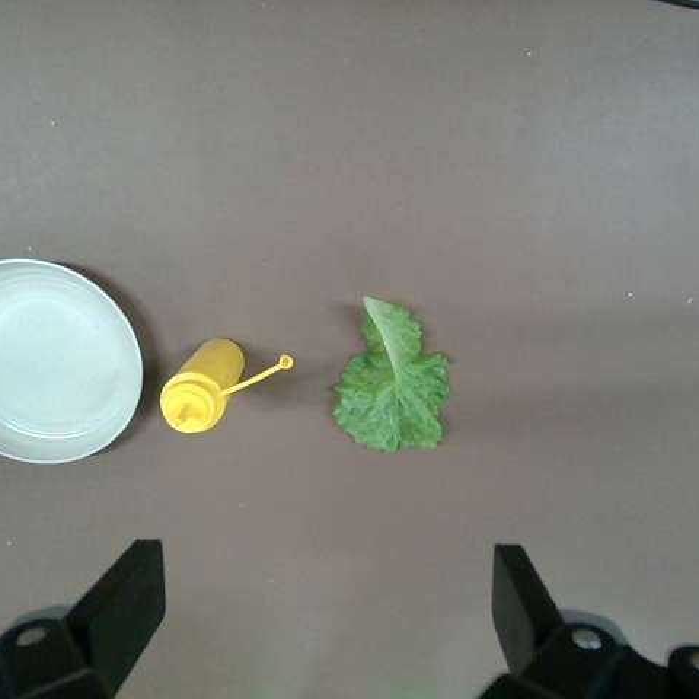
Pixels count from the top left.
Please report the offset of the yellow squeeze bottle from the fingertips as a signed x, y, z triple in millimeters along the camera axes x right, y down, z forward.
[-116, -29, 247]
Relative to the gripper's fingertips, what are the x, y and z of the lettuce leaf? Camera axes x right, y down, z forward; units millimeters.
[34, -26, 387]
